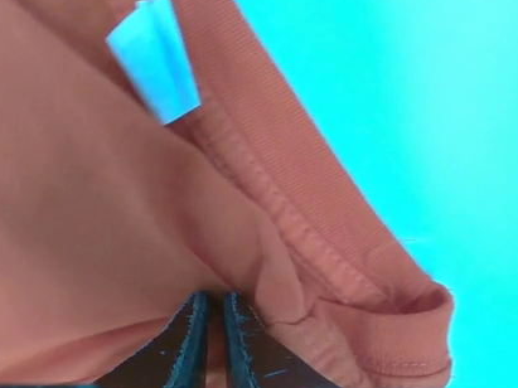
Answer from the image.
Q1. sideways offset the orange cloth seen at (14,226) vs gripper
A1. left: 59 mm

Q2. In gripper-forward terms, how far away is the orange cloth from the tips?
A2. approx. 15 mm

